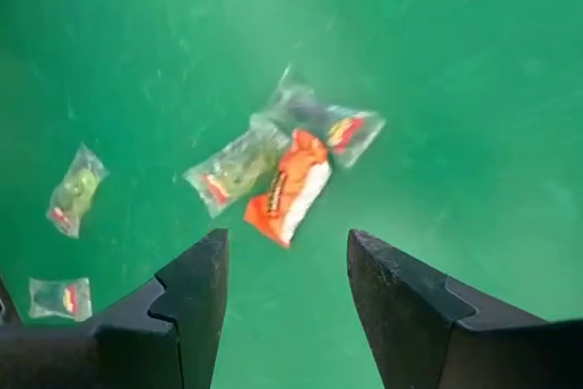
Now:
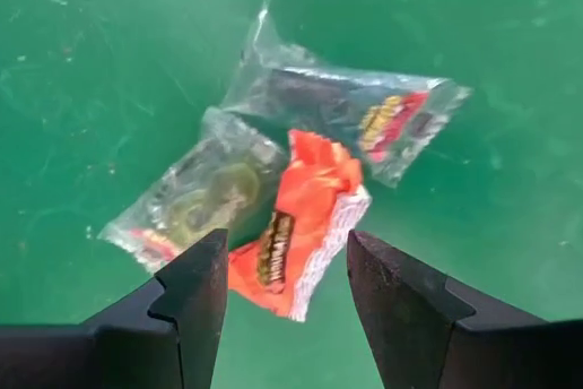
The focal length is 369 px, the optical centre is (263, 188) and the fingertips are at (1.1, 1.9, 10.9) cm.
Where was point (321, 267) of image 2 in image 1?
[302, 209]
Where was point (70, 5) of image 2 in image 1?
[191, 50]
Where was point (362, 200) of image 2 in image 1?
[326, 170]
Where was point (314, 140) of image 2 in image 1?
[305, 136]
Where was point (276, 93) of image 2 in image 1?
[290, 109]
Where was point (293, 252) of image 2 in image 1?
[284, 194]
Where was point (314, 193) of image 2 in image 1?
[300, 164]
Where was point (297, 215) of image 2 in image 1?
[289, 174]
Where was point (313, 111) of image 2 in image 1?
[308, 122]
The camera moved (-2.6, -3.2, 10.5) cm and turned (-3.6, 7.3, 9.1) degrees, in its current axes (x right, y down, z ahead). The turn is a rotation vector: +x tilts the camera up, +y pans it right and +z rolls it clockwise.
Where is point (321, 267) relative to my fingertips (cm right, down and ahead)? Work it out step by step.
Same point in image 1: (302, 209)
Lens distortion: small
With the camera's turn undone = (302, 209) rotated by (3.6, -7.3, -9.1) degrees = (256, 183)
Parallax in y = 183 - 267 = -84 px
Pixels from centre = 183 - 188 = -5 px
Depth = (focal length * move down - pixels from centre * move ahead) / parallax = (369 * (-3.2) - (-5) * 10.5) / (-84) = (-1180.8 - (-52.5)) / (-84) = -1128.3 / (-84) = 13.4 cm
Right of the camera = (x - centre x) * depth / focal length = (321 - 263) * 13.4 / 369 = 2.1 cm
Down from the camera = (y - centre y) * depth / focal length = (267 - 188) * 13.4 / 369 = 2.9 cm
Offset = (right, down, depth) - fingertips = (2.1, 2.9, 13.4) - (1.1, 1.9, 10.9) = (1.0, 1.0, 2.5) cm
Would closing now pinch that exact spot? no
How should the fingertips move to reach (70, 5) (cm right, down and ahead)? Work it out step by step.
Same point in image 1: (191, 50)
Lens distortion: small
With the camera's turn undone = (191, 50) rotated by (3.6, -7.3, -9.1) degrees = (114, 35)
Parallax in x = 114 - 70 = 44 px
Pixels from centre = 114 - 263 = -149 px
Depth = (focal length * move right - pixels from centre * move ahead) / parallax = (369 * (-2.6) - (-149) * 10.5) / 44 = (-959.4 - (-1564.5)) / 44 = 605.1 / 44 = 13.8 cm
Right of the camera ≈ -7.4 cm
Down from the camera ≈ -7.0 cm
Offset = (right, down, depth) - fingertips = (-7.4, -7.0, 13.8) - (1.1, 1.9, 10.9) = (-8.5, -8.9, 2.9) cm
Would closing now pinch that exact spot? no
